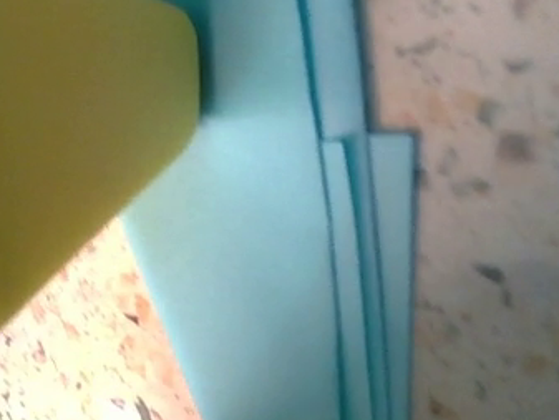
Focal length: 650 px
Of the spot at <72, 211> and the spot at <146, 263>, nearest the camera position is the spot at <72, 211>.
In camera coordinates, the spot at <463, 302> has a depth of 2.6 inches.
The z-distance from the camera to the spot at <160, 195> is 3.3 inches.
